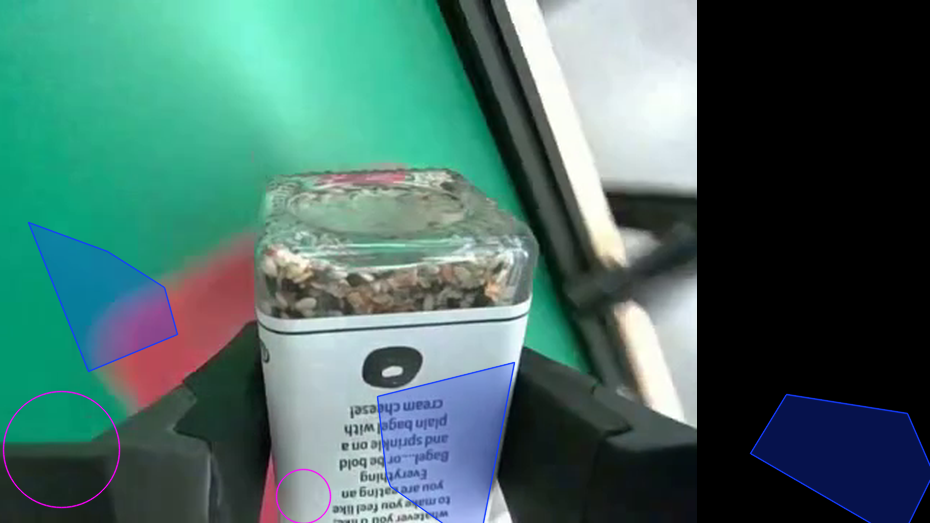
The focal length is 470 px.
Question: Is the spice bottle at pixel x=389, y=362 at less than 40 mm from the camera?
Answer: no

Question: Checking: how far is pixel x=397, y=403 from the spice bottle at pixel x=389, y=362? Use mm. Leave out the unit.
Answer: 8

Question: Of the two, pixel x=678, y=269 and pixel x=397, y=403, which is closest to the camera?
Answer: pixel x=397, y=403

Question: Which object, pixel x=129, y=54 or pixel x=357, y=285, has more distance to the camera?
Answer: pixel x=129, y=54

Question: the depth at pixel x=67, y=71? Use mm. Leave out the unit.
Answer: 193

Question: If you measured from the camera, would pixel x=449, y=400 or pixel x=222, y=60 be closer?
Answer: pixel x=449, y=400

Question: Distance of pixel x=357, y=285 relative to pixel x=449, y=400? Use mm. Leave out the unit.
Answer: 26

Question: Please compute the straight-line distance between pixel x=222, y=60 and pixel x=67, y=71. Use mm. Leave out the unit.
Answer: 65

